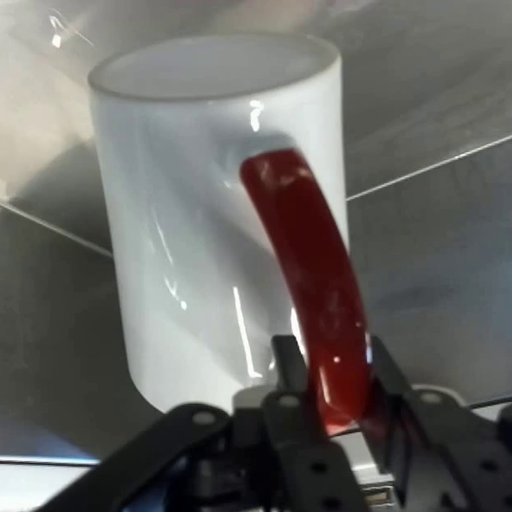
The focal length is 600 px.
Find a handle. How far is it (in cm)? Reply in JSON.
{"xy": [321, 246], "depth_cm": 14.2}
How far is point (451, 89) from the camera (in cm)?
30.1
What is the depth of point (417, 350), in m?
0.340
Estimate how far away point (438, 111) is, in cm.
31.6
